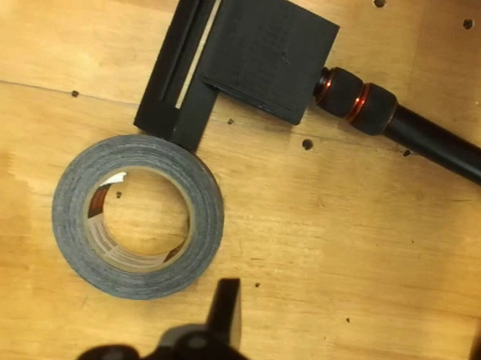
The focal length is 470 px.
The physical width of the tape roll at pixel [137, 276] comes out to 126 millimetres.
